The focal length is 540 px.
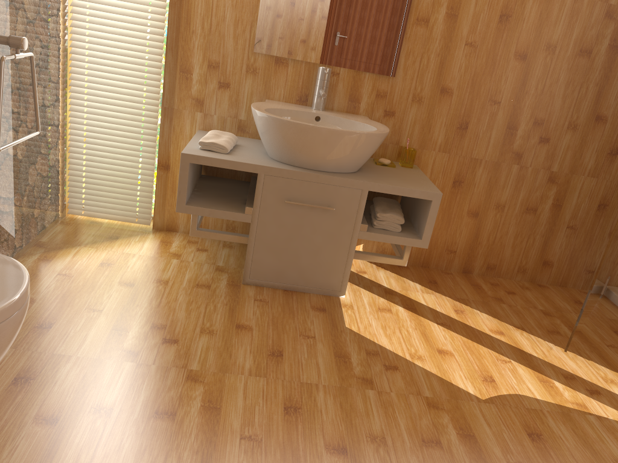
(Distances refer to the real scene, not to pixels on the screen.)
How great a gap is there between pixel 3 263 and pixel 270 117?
1244mm

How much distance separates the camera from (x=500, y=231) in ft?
9.73

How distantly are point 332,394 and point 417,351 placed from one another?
0.51 metres

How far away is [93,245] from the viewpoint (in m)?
2.57

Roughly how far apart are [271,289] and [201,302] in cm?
35

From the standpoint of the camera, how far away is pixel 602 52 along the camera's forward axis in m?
2.64

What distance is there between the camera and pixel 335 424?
1693 millimetres

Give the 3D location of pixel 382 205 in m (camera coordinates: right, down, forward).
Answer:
(0.35, -0.12, 2.53)

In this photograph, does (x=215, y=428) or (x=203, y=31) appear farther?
(x=203, y=31)

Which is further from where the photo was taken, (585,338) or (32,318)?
(585,338)

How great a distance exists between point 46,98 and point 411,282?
1.95 m

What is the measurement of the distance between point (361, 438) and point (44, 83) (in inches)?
76.7

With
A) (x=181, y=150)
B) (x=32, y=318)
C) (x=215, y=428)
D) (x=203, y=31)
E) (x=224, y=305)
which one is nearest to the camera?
(x=215, y=428)

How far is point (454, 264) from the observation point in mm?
3030

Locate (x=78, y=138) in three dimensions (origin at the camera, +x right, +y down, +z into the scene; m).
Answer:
(-1.15, -0.46, 2.68)

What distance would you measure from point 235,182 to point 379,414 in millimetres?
1431

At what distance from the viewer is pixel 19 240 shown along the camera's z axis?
229 centimetres

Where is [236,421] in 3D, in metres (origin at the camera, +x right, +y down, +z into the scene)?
(-0.22, 0.58, 1.63)

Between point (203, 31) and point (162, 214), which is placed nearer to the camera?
point (203, 31)

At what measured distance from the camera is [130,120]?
8.67 feet

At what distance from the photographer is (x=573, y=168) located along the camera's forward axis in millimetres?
2850

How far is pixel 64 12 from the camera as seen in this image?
242 cm

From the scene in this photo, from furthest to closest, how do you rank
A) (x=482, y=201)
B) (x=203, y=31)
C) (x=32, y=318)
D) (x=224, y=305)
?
(x=482, y=201) > (x=203, y=31) > (x=224, y=305) > (x=32, y=318)
